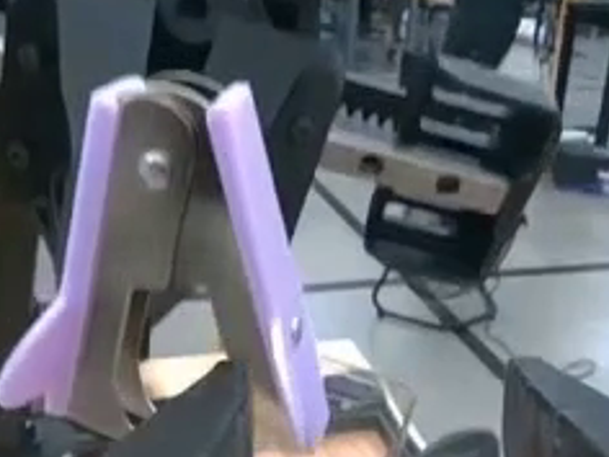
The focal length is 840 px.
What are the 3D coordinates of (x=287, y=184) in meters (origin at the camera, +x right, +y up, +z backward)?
(-0.004, 0.010, -0.189)

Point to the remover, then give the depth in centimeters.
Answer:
(166, 256), 11.2 centimeters

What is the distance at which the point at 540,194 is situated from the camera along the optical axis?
14.587 ft

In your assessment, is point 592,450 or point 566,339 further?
point 566,339

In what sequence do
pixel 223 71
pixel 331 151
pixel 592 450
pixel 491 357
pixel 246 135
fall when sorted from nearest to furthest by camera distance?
1. pixel 592 450
2. pixel 246 135
3. pixel 223 71
4. pixel 331 151
5. pixel 491 357

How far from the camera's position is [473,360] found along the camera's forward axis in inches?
110.37

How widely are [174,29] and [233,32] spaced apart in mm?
18

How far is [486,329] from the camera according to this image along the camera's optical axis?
3000 mm

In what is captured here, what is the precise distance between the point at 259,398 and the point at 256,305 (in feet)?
0.047

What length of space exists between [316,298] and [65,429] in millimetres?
2432

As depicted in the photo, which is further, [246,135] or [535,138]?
[535,138]

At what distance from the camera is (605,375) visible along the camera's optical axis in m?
2.735

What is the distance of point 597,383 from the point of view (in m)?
2.676

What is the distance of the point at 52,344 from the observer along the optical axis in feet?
0.391

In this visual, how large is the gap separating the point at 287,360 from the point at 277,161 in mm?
81

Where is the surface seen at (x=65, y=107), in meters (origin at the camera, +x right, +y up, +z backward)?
(-0.048, 0.024, -0.169)

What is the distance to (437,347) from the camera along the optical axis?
2.868m

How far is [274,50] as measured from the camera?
179 millimetres
